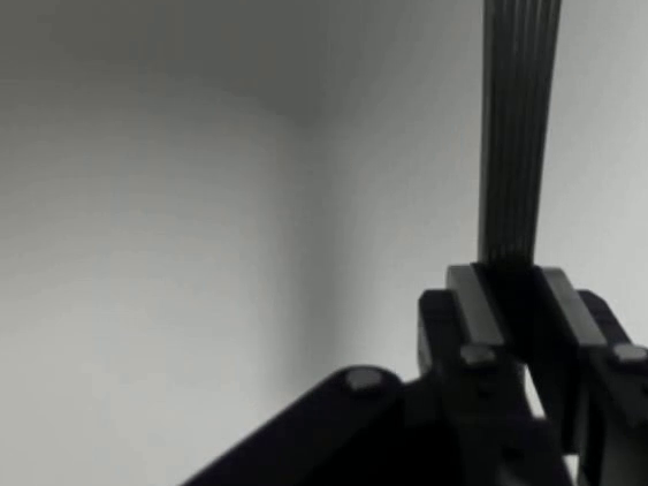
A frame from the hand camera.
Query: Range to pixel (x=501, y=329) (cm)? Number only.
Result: 13.6
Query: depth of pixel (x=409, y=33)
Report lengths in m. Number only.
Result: 0.239
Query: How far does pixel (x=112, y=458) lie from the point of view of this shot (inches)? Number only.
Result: 13.3
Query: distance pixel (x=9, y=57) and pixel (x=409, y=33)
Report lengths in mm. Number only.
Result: 133
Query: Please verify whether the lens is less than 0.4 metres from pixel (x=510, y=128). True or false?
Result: true
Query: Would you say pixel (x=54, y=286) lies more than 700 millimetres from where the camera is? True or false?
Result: false
